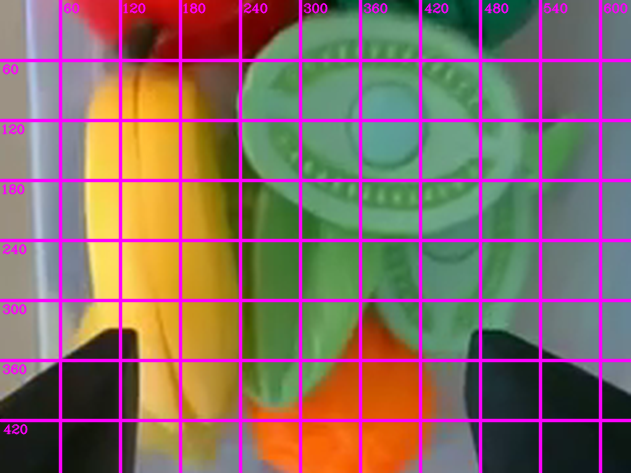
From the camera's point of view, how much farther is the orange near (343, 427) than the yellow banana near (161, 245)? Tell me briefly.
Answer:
Estimated 0.036 meters.
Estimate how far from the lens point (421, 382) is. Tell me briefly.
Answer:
Depth: 0.239 meters.
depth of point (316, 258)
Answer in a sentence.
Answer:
The camera is 0.204 meters from point (316, 258).
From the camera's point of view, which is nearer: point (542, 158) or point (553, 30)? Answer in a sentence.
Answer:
That's point (542, 158).
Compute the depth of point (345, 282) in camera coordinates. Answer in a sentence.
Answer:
It's 0.206 meters away.
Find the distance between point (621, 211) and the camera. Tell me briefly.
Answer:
Roughly 0.271 meters from the viewpoint.
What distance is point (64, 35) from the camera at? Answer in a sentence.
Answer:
It's roughly 0.247 meters from the lens.
